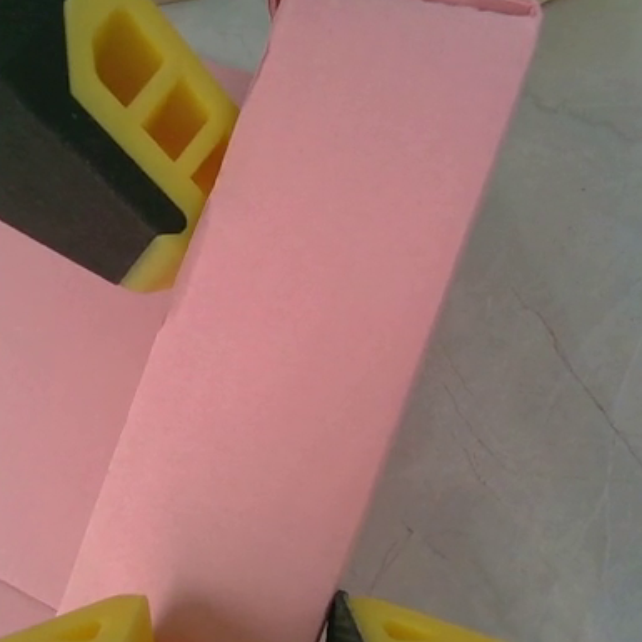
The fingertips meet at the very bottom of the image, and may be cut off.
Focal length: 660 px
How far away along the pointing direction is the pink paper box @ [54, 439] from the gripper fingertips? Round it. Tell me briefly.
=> Something like 11 cm.
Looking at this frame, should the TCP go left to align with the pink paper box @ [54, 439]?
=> yep
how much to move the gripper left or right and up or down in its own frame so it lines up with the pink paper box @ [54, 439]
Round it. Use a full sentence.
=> Move the gripper 6 cm to the left and 3 cm down.
